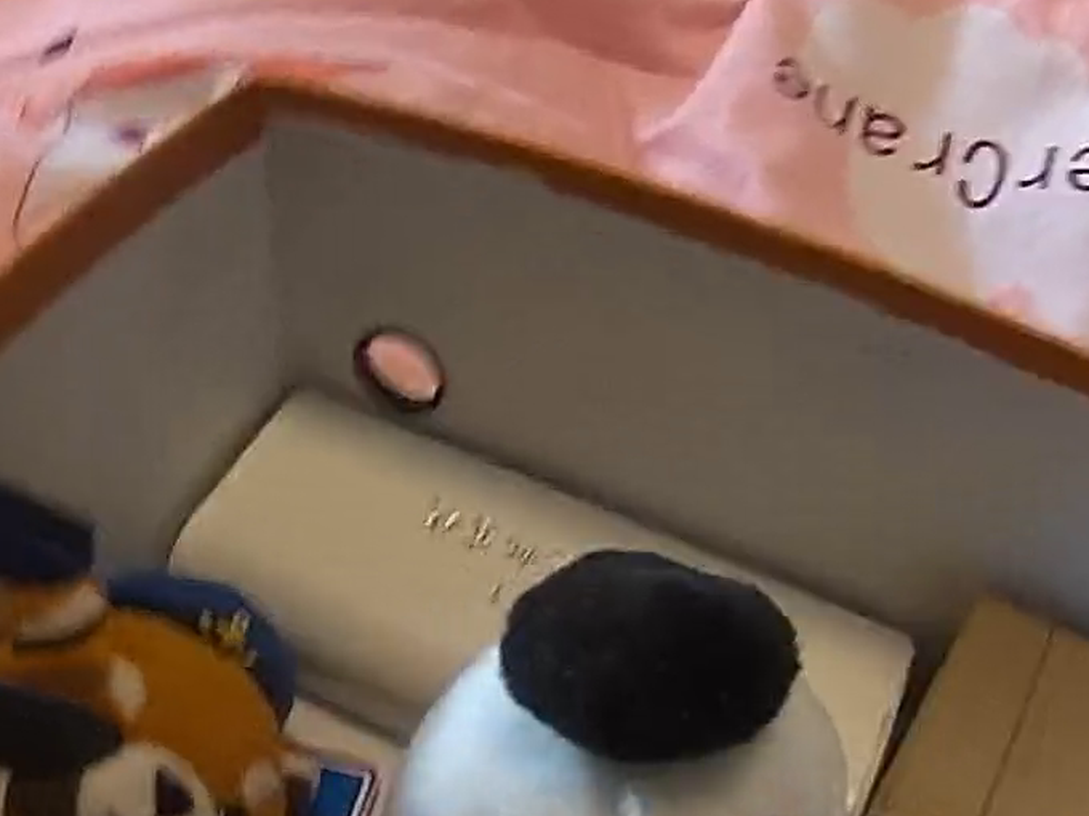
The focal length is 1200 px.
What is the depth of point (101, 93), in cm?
30.7
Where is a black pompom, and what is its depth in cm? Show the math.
Position in the image: (649, 660)
Edges: (615, 761), (679, 563)
Size in the image = sqrt((679 - 615)^2 + (761 - 563)^2) = 208 px
Physical size: about 2.3 cm
Depth = focal length * physical size / size in the image = 1200 * 2.3 / 208 = 13.3 cm
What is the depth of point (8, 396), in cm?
18.5
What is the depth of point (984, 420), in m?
0.205
